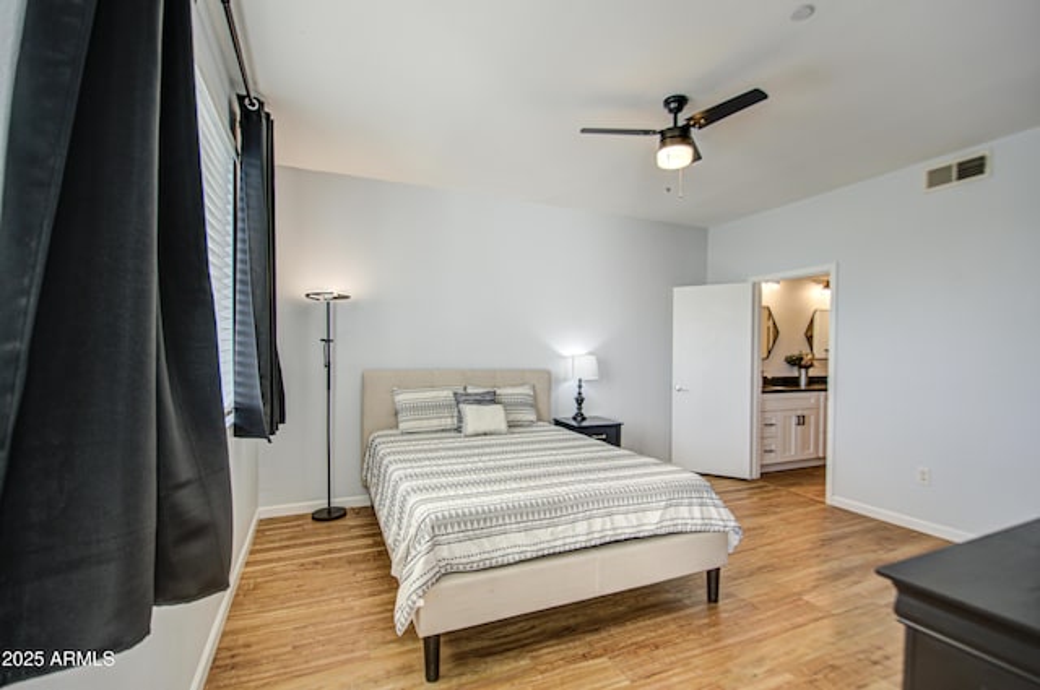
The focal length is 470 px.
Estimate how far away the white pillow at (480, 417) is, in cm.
364.1
